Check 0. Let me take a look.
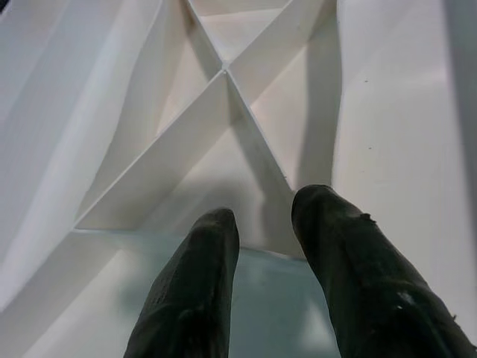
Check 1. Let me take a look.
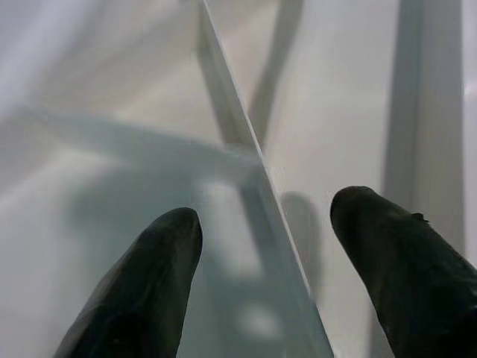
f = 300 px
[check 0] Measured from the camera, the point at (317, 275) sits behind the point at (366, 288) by 2.2 cm.
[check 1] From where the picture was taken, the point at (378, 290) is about 7.2 cm away.
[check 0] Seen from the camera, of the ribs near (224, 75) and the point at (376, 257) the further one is the ribs near (224, 75).
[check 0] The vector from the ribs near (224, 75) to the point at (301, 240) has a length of 9.1 cm.
